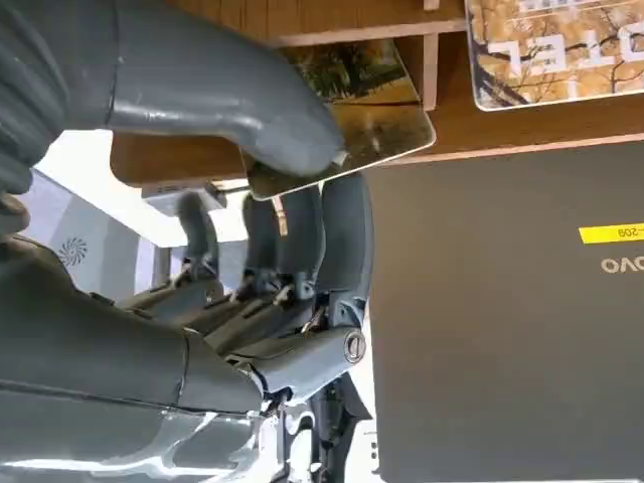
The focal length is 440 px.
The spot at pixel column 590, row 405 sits 23.4 cm from the camera.
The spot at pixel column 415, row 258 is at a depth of 30.1 cm.
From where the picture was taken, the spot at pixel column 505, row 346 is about 25.9 cm away.
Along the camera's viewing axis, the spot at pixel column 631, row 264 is 27.0 cm out.
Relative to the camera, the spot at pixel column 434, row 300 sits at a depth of 28.2 cm.
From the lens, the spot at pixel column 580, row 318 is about 25.9 cm away.
